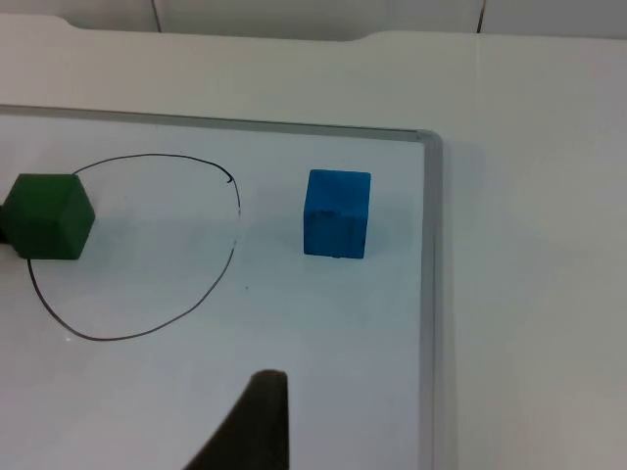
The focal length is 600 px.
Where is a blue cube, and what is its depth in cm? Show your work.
Location: (338, 214)
Endpoints: (333, 256), (339, 171)
Size in the image = sqrt((339 - 333)^2 + (256 - 171)^2) = 85 px
Physical size: about 6.8 cm
Depth = focal length * physical size / size in the image = 600 * 6.8 / 85 = 48.0 cm
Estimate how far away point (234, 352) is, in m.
0.43
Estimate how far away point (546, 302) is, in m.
0.45
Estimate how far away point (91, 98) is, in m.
0.64
